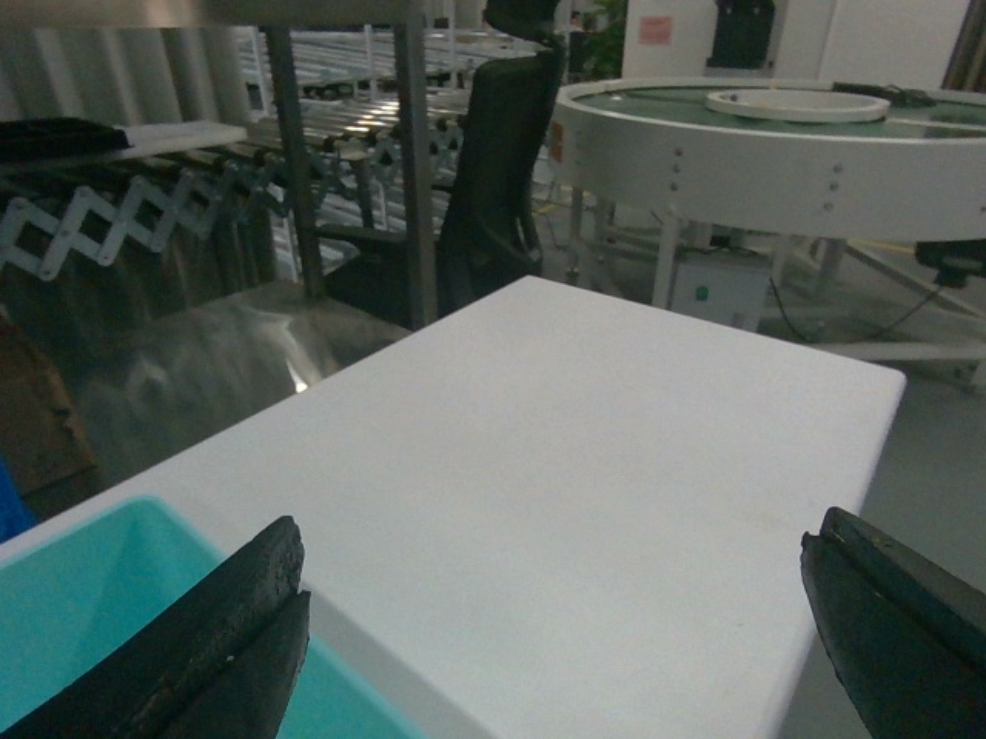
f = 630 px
Is moving up or moving down in the wrist cam view what aims the gripper at the blue box @ [91, 615]?
Answer: down
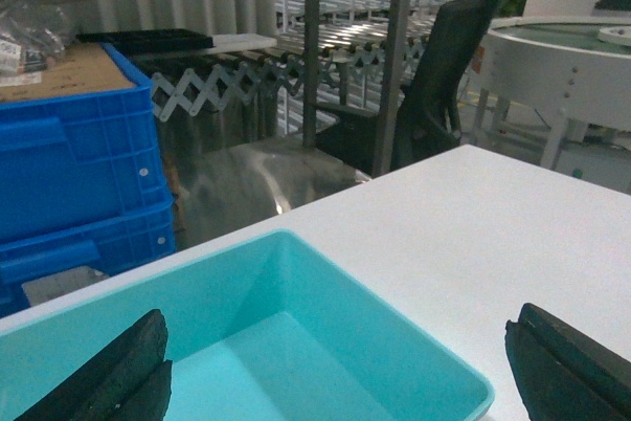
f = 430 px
Is moving up or moving down in the wrist cam view what aims the gripper at the blue box @ [307, 378]?
Answer: down
